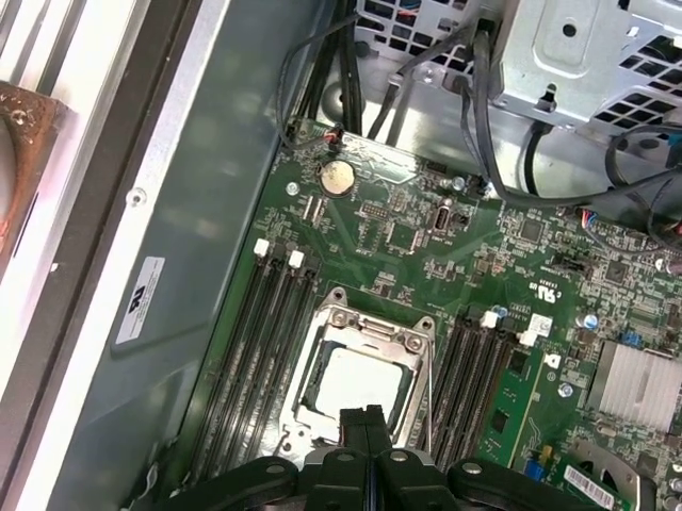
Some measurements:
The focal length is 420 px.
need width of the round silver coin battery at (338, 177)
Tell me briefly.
About 0.8 inches across.
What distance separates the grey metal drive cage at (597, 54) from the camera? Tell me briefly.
Depth: 7.1 inches.
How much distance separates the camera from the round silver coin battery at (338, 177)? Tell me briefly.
Close to 9.9 inches.
